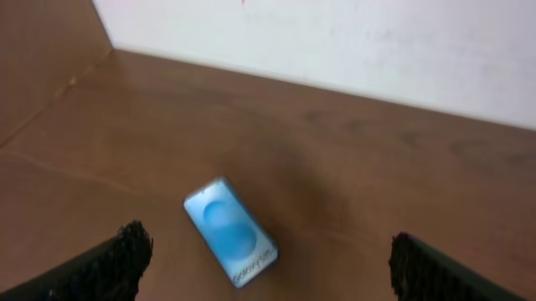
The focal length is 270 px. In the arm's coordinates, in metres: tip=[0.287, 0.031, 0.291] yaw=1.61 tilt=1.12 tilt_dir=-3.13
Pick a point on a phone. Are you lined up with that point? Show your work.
Phone: pixel (243, 247)
Going straight down, the gripper lands: below the picture
Error right in the picture ≈ -0.020 m
Error up in the picture ≈ 0.096 m
Picture right, in the arm's axes = (cos(yaw), sin(yaw)) = (cos(1.61), sin(1.61)) = (-0.039, 0.999)
Picture up, in the arm's axes = (-sin(yaw), cos(yaw)) = (-0.999, -0.039)
Move = error right · picture right + error up · picture up = -0.020 · (-0.039, 0.999) + 0.096 · (-0.999, -0.039) = (-0.095, -0.024) m
New position = tip + move = (0.287, 0.031) + (-0.095, -0.024) = (0.192, 0.007) m
Length of the move = √((-0.095)² + (-0.024)²) = 0.098 m
Lined up (within 0.02 m)? 0.098 ≥ 0.02, so no
